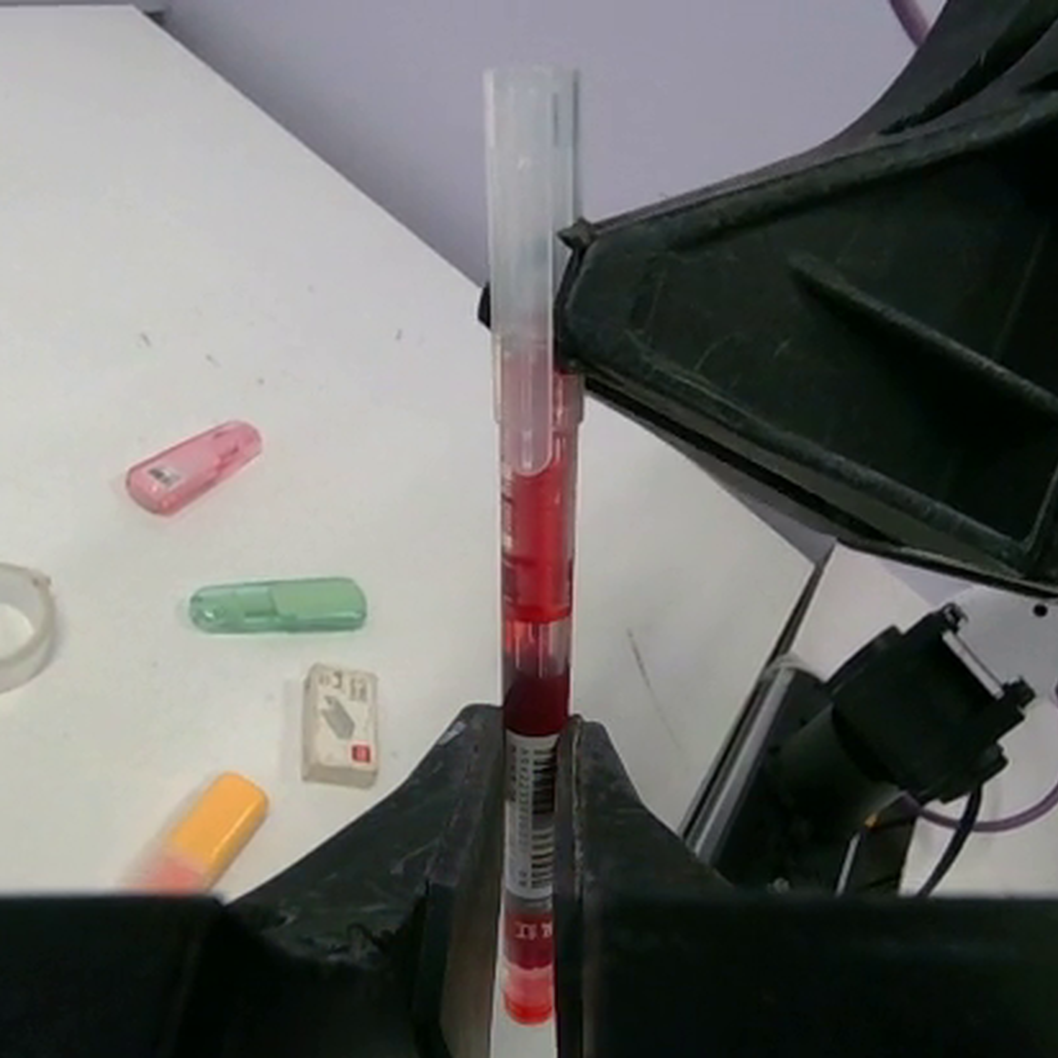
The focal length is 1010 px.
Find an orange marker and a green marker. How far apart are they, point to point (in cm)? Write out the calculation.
Orange marker: pixel (209, 835), depth ~ 38.7 cm
Green marker: pixel (296, 604), depth ~ 48.2 cm
Gap across the image ~ 9.1 cm
Depth gap = 48.2 - 38.7 = 9.5 cm
Total distance = sqrt(gap across the image**2 + depth gap**2) = sqrt(9.1**2 + 9.5**2) = 13.2 cm
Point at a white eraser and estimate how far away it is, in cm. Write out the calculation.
Pixel: (342, 694)
Opposite edges: (301, 726), (376, 726)
Span in the image = 376 - 301 = 75 px
Actual span ~ 3.3 cm
Depth = focal length * actual span / span in the image = 1010 * 3.3 / 75 = 44.4 cm
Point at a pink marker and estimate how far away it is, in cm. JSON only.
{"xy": [199, 463], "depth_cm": 50.5}
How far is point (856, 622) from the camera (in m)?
0.737
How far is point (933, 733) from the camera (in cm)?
48.4
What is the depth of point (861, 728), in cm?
50.6
